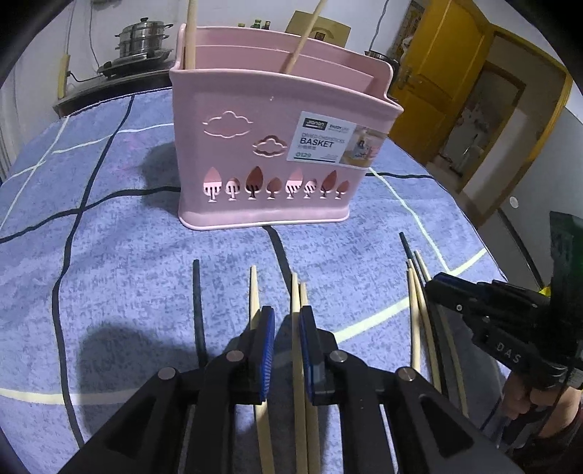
nearest pick (pixel (302, 237), the pink plastic chopstick basket @ (276, 145)):
The pink plastic chopstick basket @ (276, 145).
larger camera distance pixel (383, 140) or pixel (391, 213):
Pixel (391, 213).
pixel (376, 321) z distance from camera:
14.2 centimeters.
